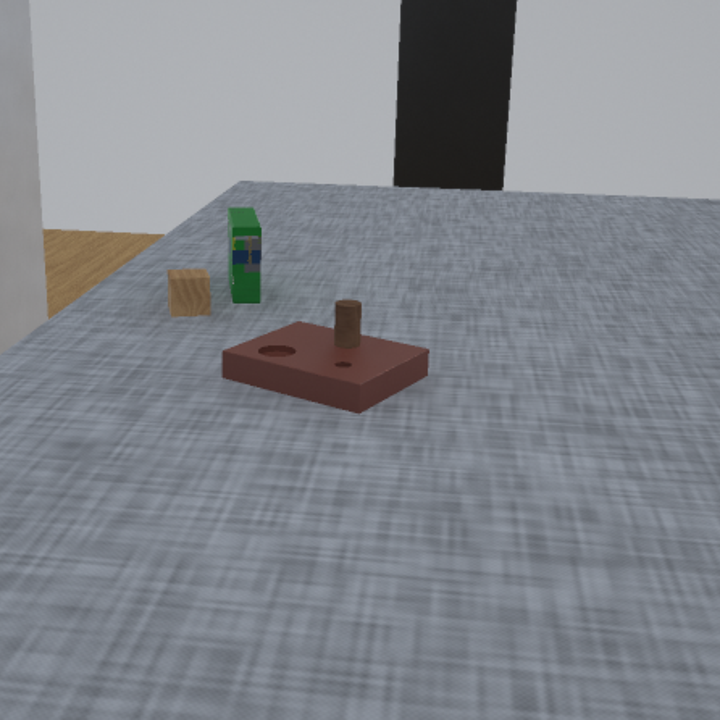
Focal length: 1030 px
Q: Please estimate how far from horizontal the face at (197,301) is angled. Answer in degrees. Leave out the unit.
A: 90
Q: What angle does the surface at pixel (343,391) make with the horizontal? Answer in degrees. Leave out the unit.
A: 90
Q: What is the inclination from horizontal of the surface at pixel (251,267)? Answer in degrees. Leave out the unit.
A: 90
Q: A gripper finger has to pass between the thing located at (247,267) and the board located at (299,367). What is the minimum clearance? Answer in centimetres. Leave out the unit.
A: 11
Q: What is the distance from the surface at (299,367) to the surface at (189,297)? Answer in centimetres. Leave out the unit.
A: 18
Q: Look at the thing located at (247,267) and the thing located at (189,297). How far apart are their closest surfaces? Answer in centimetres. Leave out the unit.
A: 2
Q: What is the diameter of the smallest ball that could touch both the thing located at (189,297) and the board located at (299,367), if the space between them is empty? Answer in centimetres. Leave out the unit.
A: 10
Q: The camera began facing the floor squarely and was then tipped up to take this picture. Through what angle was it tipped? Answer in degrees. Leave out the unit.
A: 71
